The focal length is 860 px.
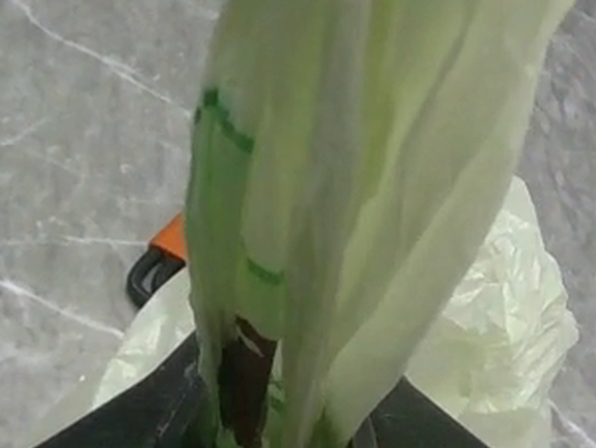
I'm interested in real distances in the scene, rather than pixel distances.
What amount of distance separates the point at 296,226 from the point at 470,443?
0.096 feet

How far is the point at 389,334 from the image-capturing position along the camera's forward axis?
0.09m

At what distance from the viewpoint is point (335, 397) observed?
98mm

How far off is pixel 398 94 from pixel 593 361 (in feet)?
1.22

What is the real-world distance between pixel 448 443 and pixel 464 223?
23 millimetres

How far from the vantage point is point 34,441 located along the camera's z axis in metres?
0.33

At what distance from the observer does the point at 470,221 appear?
8.8 cm

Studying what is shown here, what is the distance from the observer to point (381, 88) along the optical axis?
0.257ft

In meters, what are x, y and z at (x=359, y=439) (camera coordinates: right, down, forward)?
(0.007, 0.024, 0.095)

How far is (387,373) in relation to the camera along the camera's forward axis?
0.10 m

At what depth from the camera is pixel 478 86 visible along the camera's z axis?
78 millimetres

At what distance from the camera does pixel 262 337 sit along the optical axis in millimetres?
98

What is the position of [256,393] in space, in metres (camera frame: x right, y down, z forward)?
(-0.005, 0.020, 0.102)

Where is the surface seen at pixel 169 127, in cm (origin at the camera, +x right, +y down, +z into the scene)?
(-6.4, -4.8, 42.9)

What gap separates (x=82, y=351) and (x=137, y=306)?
0.03 m

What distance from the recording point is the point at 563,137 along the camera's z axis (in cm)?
49.8
